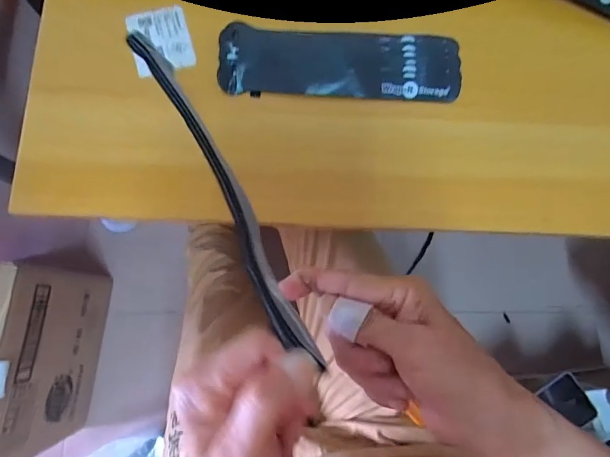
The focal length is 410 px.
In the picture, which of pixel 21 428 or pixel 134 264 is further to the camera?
pixel 134 264

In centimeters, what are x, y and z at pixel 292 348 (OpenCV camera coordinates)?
(-0.5, 5.3, 17.9)

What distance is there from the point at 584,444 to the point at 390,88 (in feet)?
0.90

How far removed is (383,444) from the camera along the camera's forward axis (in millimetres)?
359

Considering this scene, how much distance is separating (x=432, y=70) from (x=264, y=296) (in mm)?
262

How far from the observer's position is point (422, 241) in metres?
0.82

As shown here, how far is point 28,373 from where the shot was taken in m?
0.56

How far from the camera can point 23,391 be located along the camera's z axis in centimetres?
55.8

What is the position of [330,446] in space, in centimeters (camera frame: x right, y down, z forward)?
(2.2, 19.5, 36.2)

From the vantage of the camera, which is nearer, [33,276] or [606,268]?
[33,276]

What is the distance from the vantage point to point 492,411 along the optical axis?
0.20m

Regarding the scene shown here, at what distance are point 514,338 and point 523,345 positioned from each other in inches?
0.82

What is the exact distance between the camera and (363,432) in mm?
376

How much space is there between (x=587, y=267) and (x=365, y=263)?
2.289ft

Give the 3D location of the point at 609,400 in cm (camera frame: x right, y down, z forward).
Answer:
(45.3, 25.6, 60.4)

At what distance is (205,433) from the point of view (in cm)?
16.9

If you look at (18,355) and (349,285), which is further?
(18,355)

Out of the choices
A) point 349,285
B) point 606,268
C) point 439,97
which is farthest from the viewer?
point 606,268

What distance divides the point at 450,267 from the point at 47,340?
28.67 inches

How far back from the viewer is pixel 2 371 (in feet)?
1.65

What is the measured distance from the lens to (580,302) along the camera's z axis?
2.566 ft

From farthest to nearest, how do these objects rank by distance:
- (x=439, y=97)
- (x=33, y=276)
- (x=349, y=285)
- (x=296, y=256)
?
1. (x=33, y=276)
2. (x=296, y=256)
3. (x=439, y=97)
4. (x=349, y=285)

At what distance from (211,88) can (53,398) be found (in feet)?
1.85
